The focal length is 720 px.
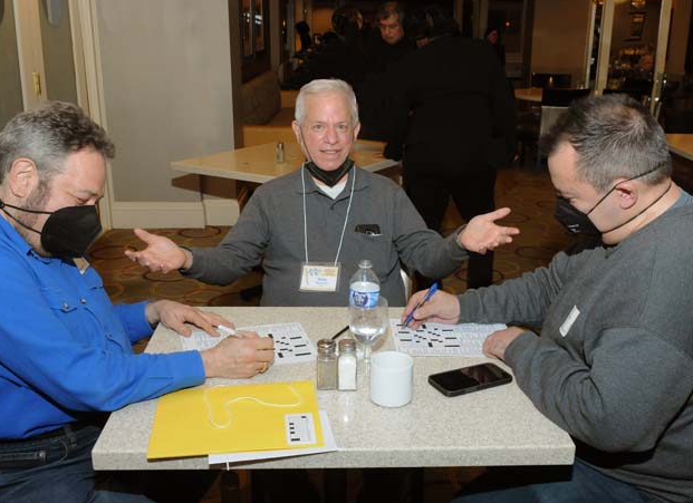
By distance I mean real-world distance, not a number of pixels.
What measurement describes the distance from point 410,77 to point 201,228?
118 inches

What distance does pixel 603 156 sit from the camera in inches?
63.6

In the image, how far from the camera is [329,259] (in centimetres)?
254

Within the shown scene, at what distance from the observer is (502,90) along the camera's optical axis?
4159 mm

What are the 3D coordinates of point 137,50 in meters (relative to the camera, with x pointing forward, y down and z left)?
(5.99, -1.67, 1.74)

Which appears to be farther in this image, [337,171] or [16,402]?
[337,171]

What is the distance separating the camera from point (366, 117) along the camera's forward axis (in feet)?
13.6

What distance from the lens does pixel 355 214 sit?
8.42 ft

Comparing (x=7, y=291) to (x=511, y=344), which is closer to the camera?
(x=7, y=291)

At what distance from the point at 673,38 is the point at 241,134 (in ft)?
34.7

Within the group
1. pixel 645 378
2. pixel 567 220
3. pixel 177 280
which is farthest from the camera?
pixel 177 280

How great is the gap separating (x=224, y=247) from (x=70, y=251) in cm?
86

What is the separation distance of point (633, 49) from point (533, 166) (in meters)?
6.00

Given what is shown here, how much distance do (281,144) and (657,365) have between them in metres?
3.52

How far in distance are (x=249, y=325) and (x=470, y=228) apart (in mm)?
736

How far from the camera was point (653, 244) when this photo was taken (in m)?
1.52

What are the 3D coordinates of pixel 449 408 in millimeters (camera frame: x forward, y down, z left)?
(1600, 350, -228)

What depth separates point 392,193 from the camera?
2630mm

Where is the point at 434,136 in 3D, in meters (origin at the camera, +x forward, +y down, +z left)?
(4.12, -0.65, -0.50)

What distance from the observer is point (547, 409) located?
5.14 ft

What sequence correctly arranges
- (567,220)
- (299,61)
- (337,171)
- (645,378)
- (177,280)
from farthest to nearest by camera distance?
1. (299,61)
2. (177,280)
3. (337,171)
4. (567,220)
5. (645,378)

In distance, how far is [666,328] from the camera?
1424 millimetres

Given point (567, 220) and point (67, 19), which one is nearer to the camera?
point (567, 220)
